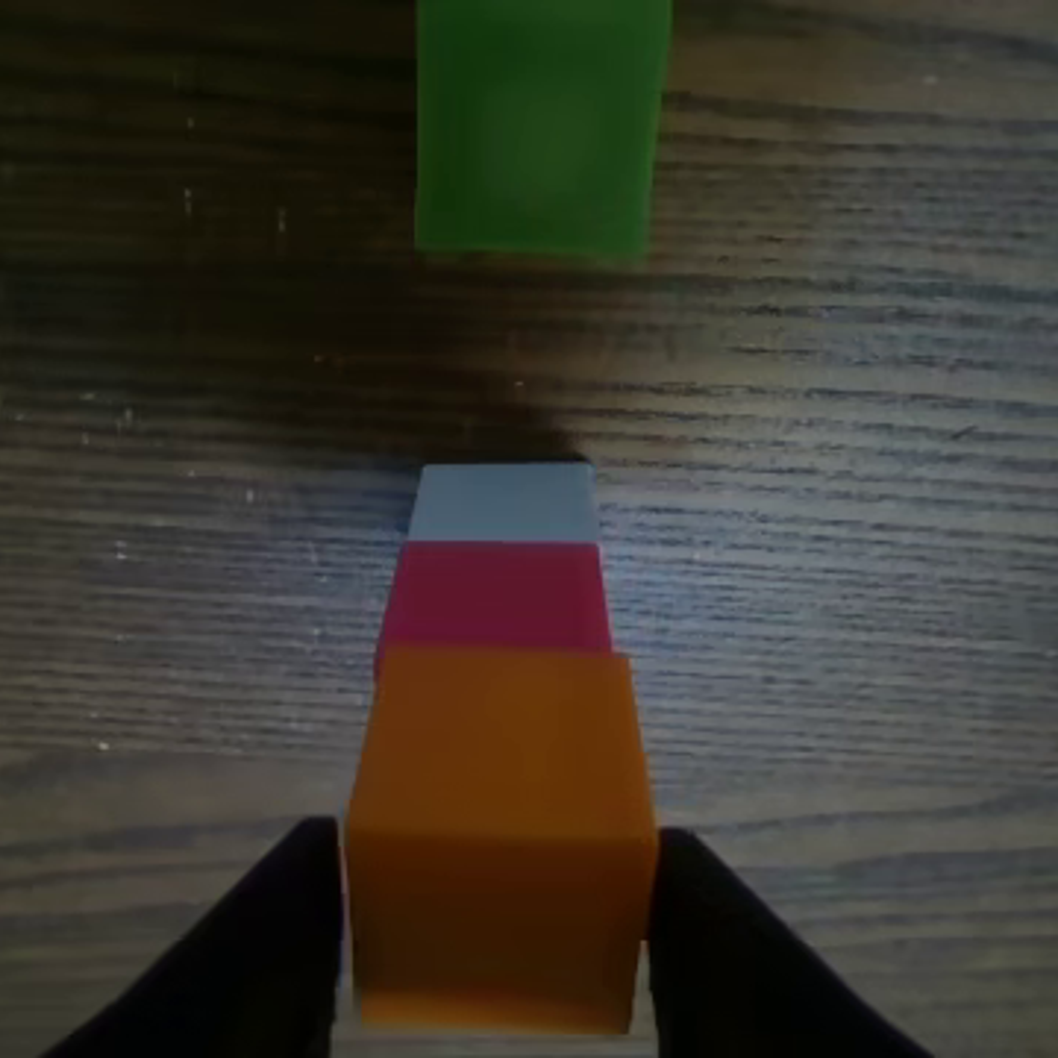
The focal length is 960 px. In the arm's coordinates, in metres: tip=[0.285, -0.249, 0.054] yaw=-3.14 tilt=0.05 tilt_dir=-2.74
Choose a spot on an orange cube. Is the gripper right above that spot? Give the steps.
Orange cube: at (498, 821)
Going straight down, the gripper lands at: (484, 883)
Gap right in the image ≈ 0.002 m
Gap up in the image ≈ 0.018 m
Image right, in the arm's axes = (cos(yaw), sin(yaw)) = (cos(-3.14), sin(-3.14)) = (-1.000, -0.002)
Image up, in the arm's axes = (-sin(yaw), cos(yaw)) = (0.002, -1.000)
Move = gap right × image right + gap up × image up = 0.002 × (-1.000, -0.002) + 0.018 × (0.002, -1.000) = (-0.002, -0.018) m
Target = tip + move = (0.285, -0.249) + (-0.002, -0.018) = (0.283, -0.267) m
Length of the move = √((-0.002)² + (-0.018)²) = 0.018 m
Lined up (within 0.02 m)? 0.018 < 0.02, so yes
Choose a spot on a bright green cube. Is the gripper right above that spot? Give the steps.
Bright green cube: at (539, 69)
Going straight down, the gripper lands at: (484, 883)
Gap right in the image ≈ 0.006 m
Gap up in the image ≈ 0.074 m
Image right, in the arm's axes = (cos(yaw), sin(yaw)) = (cos(-3.14), sin(-3.14)) = (-1.000, -0.002)
Image up, in the arm's axes = (-sin(yaw), cos(yaw)) = (0.002, -1.000)
Move = gap right × image right + gap up × image up = 0.006 × (-1.000, -0.002) + 0.074 × (0.002, -1.000) = (-0.006, -0.074) m
Target = tip + move = (0.285, -0.249) + (-0.006, -0.074) = (0.279, -0.323) m
Length of the move = √((-0.006)² + (-0.074)²) = 0.074 m
Lined up (within 0.02 m)? 0.074 ≥ 0.02, so no
